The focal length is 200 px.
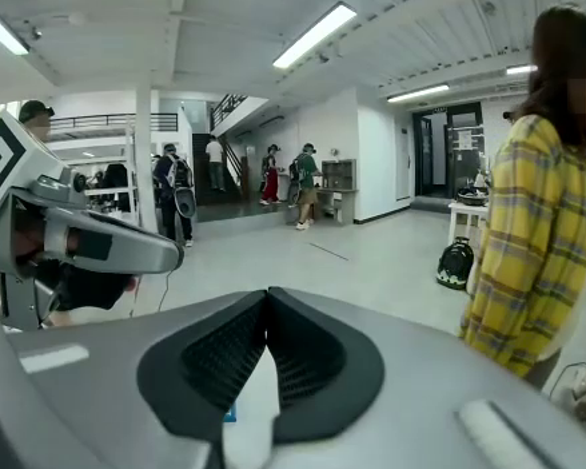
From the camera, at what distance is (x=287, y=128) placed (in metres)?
4.800

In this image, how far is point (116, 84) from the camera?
2.018m

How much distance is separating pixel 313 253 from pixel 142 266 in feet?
9.483

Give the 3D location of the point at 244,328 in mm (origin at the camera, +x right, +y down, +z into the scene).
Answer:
(-22, 45, 93)

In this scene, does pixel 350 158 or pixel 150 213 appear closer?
pixel 150 213

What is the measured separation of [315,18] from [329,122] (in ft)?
8.050

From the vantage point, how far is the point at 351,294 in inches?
79.50

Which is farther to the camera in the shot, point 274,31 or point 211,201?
point 211,201

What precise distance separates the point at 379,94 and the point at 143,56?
15.250 feet

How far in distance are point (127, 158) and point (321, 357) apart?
3.586 meters

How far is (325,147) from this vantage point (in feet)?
13.708

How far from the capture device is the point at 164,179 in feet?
9.227

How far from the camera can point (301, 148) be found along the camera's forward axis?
15.342 ft

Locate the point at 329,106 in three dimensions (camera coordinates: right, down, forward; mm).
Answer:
(860, -2769, 3841)

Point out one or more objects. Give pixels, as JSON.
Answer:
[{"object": "yellow plaid shirt", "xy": [533, 245]}]

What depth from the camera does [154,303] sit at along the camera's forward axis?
1.838 m

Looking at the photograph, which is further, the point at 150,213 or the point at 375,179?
the point at 375,179

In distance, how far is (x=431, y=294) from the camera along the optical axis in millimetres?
1835
